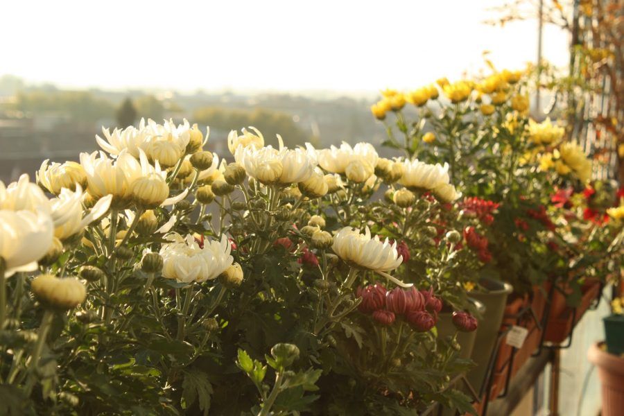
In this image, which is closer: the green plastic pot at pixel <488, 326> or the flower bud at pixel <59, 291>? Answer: flower bud
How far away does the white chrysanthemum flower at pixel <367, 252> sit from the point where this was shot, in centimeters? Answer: 87.1
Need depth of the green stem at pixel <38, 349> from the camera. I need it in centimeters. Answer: 64.9
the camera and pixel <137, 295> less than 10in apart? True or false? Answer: false
